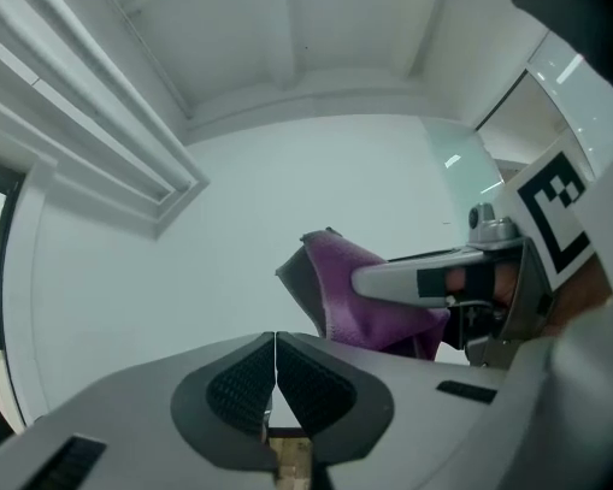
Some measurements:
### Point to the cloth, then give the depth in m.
366,297, 0.153 m

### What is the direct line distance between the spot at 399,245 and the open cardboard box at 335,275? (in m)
Not found

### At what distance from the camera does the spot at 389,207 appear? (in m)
Around 1.244 m

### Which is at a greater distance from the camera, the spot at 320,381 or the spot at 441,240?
The spot at 441,240

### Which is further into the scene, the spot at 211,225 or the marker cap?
No marker cap in view

